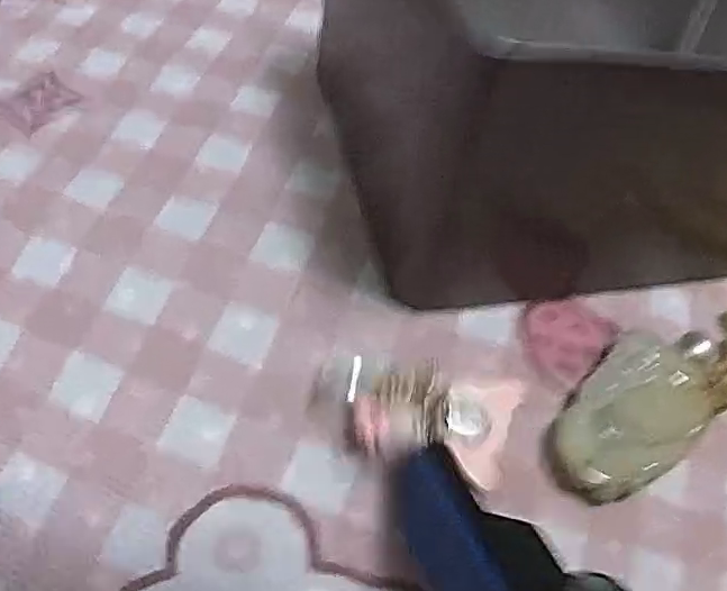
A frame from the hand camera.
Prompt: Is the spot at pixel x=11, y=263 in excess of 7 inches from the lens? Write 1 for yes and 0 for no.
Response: 0

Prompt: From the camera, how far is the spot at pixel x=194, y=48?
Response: 196 millimeters

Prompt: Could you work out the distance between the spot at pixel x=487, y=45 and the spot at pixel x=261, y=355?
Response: 74 millimeters

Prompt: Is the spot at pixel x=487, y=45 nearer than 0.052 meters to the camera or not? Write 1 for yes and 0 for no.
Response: 0

